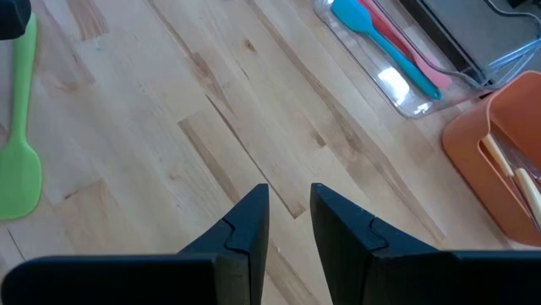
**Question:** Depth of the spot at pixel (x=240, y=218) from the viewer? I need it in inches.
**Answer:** Approximately 2.9 in.

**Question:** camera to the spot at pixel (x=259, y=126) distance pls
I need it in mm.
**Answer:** Approximately 314 mm.

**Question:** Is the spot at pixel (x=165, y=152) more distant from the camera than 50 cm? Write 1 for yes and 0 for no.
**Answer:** 0

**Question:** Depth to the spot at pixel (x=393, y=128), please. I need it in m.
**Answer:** Approximately 0.362 m.

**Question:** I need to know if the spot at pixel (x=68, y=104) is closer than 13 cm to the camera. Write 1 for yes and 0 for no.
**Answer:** 0

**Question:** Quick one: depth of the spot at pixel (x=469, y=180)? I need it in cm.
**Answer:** Approximately 36.0 cm.

